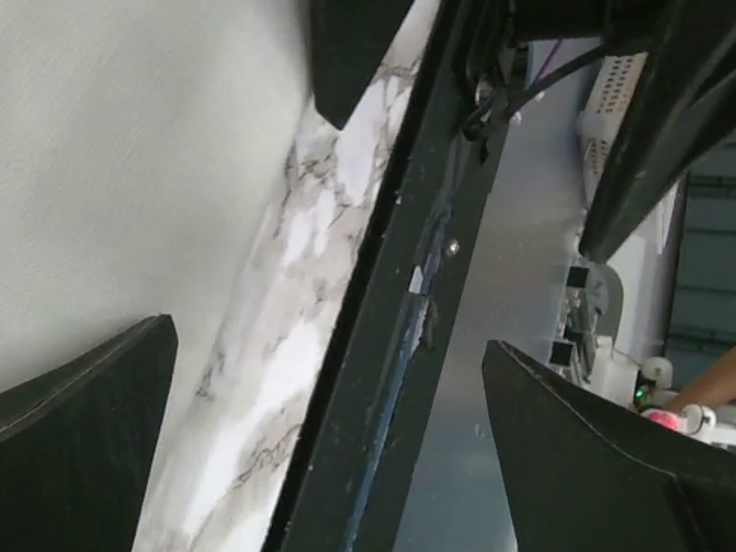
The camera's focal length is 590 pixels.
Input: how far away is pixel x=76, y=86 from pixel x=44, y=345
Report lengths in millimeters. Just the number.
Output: 61
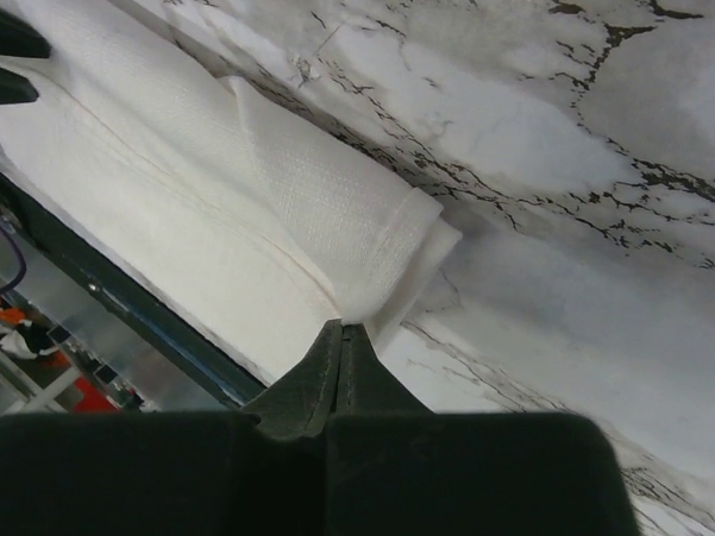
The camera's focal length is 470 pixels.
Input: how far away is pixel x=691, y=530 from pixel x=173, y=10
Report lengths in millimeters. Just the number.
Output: 251
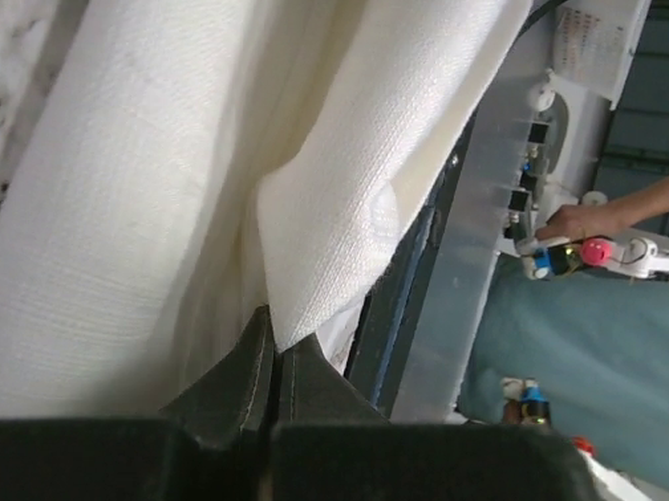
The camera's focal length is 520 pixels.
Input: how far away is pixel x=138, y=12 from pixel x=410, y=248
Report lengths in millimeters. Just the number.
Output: 287
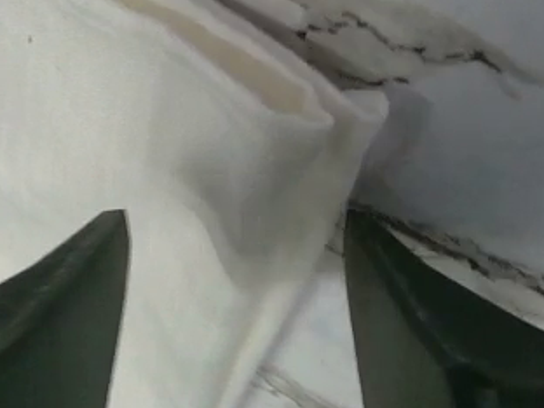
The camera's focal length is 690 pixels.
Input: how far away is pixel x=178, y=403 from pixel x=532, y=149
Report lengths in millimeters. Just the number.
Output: 176
